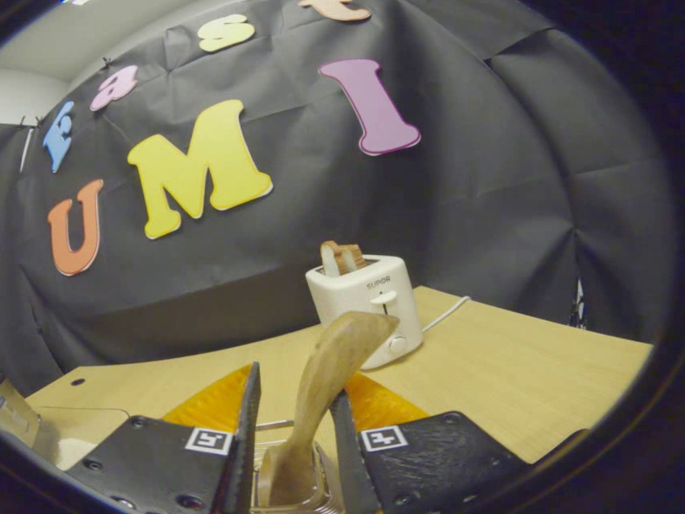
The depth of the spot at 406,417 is 8.4 centimetres.
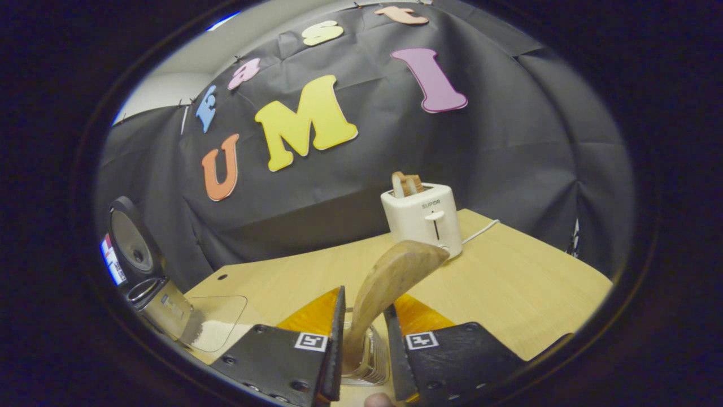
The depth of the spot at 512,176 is 45.0 centimetres.
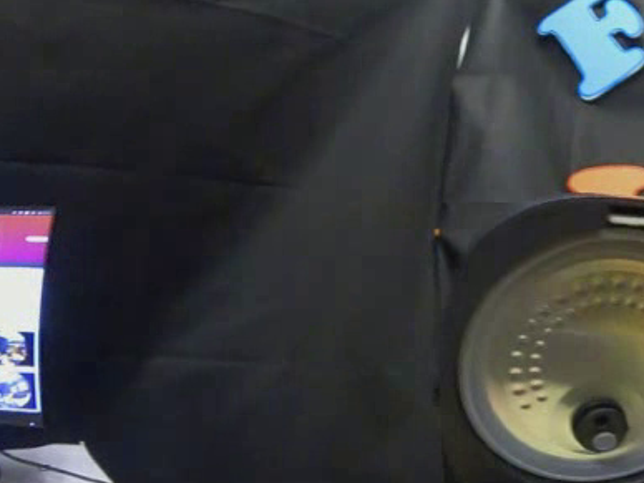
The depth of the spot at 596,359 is 27.5 centimetres.
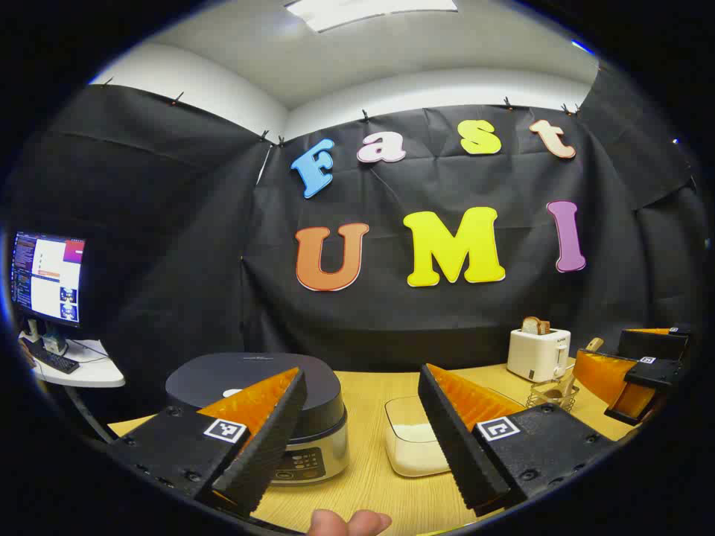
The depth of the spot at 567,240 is 54.3 centimetres.
